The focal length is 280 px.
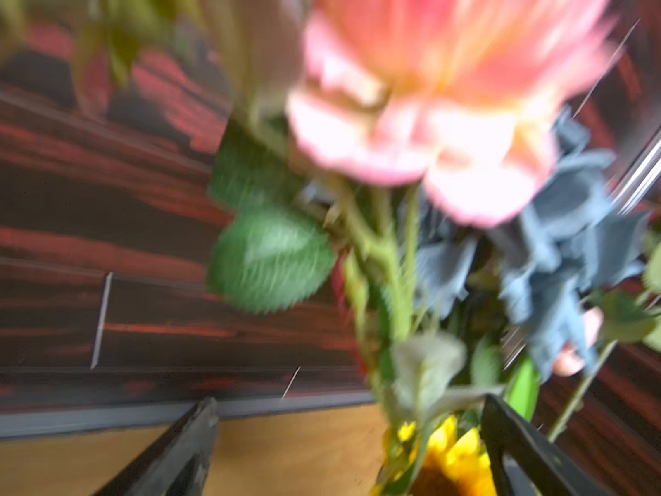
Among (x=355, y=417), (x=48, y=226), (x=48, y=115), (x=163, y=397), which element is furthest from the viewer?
(x=355, y=417)

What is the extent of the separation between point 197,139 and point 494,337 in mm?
242

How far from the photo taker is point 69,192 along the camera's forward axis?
211 mm

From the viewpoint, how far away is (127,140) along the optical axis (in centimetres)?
20.8

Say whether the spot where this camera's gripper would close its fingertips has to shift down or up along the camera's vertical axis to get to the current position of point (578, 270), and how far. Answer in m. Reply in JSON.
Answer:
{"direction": "up", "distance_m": 0.042}

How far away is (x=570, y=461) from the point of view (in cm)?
6.3

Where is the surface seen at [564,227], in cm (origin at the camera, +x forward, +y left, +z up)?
(11.0, -9.7, 0.8)

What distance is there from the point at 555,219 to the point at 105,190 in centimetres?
28.5

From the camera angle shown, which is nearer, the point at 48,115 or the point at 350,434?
the point at 48,115

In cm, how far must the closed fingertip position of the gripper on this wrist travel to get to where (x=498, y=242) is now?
9.0

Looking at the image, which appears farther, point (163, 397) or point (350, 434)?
point (350, 434)

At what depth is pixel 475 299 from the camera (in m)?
0.151

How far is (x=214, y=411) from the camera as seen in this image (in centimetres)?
9.7

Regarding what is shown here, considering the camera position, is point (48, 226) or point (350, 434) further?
point (350, 434)

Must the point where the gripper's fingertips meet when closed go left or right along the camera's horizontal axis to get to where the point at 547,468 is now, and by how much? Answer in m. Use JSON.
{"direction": "right", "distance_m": 0.045}

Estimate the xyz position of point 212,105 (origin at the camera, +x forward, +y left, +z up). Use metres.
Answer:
(0.215, 0.089, 0.101)

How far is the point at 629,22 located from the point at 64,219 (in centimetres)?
62.2

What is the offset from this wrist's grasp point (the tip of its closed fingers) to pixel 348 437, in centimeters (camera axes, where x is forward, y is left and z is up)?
(29.3, -2.1, -19.9)

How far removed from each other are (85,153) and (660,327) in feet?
1.396

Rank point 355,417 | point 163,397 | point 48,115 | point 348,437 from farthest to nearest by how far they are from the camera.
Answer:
point 355,417, point 348,437, point 163,397, point 48,115

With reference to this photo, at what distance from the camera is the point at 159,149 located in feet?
0.712

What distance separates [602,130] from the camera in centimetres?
40.3

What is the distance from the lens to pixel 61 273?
0.235m

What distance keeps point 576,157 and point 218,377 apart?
0.382 metres

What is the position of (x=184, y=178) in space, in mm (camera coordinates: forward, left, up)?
(233, 118, 53)

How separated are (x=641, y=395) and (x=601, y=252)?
574mm

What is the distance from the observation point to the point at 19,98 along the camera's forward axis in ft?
0.589
